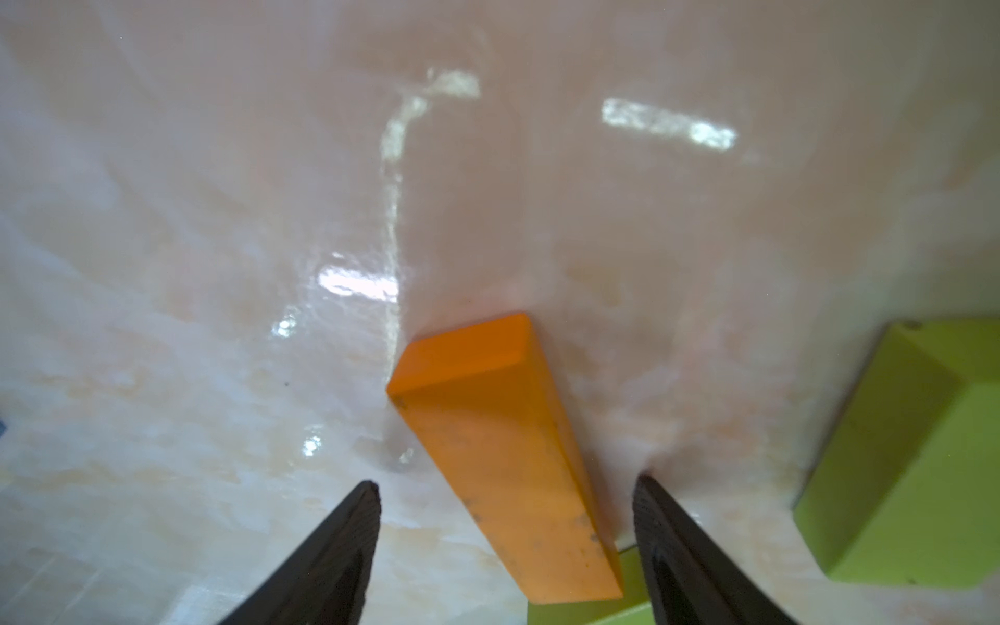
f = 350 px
Aiming the tool tip at the flat orange block at pixel [487, 432] without moving forward requires 0 cm left and 4 cm up.
